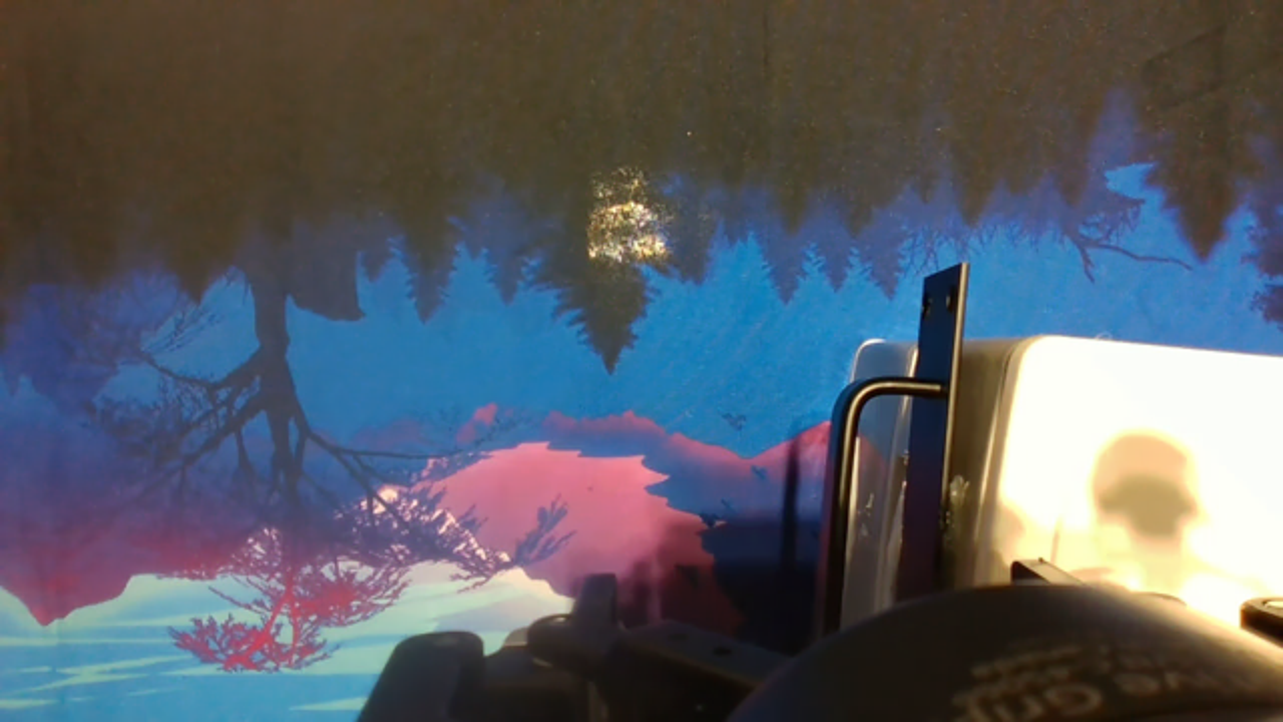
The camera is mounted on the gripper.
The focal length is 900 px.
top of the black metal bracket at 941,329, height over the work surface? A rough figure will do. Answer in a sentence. The top of the black metal bracket at 941,329 is 17 cm above the work surface.
